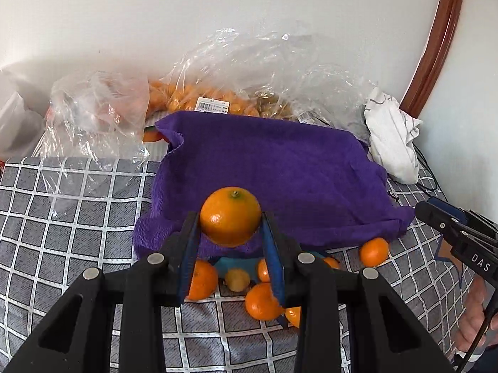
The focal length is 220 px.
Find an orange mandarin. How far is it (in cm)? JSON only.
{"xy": [231, 216], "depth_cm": 10.2}
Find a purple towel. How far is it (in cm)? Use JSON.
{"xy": [269, 171], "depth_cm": 31.7}
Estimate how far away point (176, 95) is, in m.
0.37
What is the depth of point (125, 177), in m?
0.27
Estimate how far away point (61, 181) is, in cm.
23.4
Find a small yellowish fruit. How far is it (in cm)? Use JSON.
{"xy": [237, 279], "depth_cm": 19.1}
